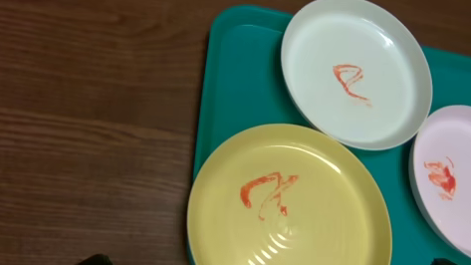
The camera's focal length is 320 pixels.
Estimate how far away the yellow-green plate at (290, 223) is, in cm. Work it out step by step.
True span ≈ 18.1 cm
Opposite edges: (188, 230), (389, 230)
Span in the image = 389 − 188 = 201 px
Distance = focal length × true span ÷ span in the image = 320 × 18.1 ÷ 201 = 28.8 cm
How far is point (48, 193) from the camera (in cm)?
26.0
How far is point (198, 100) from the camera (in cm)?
32.4
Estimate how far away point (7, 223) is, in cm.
24.6
